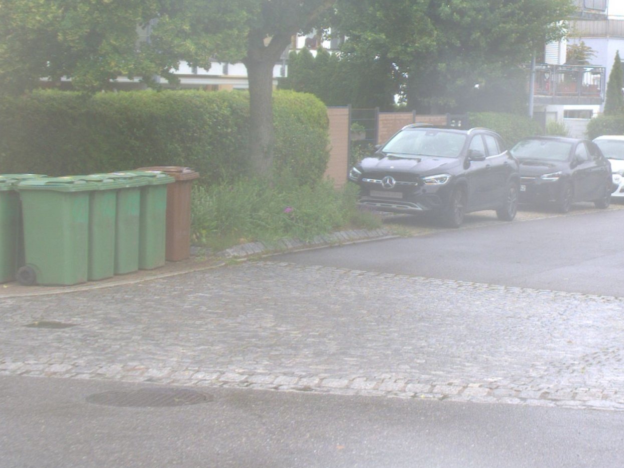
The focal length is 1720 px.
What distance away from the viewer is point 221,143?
88.4ft

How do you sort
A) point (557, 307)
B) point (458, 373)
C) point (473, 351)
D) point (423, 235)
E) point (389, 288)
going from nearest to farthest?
1. point (458, 373)
2. point (473, 351)
3. point (557, 307)
4. point (389, 288)
5. point (423, 235)

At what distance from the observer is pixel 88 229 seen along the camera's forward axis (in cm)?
1718

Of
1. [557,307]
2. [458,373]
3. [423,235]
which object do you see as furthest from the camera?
[423,235]

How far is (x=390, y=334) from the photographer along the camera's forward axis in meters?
14.5

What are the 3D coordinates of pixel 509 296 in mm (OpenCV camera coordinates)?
(2083, 653, 18151)

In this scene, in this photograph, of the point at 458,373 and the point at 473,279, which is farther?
the point at 473,279

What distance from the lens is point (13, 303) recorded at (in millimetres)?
15797

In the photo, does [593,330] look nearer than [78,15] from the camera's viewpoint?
Yes

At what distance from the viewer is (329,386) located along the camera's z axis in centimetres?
1127

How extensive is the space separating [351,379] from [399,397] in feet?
1.74

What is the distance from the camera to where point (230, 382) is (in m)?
11.5

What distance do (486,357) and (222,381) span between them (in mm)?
2396

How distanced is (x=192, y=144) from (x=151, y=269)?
25.3 feet

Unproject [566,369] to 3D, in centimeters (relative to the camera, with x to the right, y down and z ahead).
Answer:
(186, 99, 1256)

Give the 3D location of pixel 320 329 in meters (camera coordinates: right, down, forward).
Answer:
(0.07, 0.81, 14.69)

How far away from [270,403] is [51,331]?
13.1 ft

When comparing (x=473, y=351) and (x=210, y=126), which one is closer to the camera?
(x=473, y=351)

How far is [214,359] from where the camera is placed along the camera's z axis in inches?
495

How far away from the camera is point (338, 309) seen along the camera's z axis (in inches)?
639

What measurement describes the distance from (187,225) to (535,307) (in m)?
4.38

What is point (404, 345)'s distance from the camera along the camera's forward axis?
13.6m

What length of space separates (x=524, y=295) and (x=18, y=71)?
6.25 metres
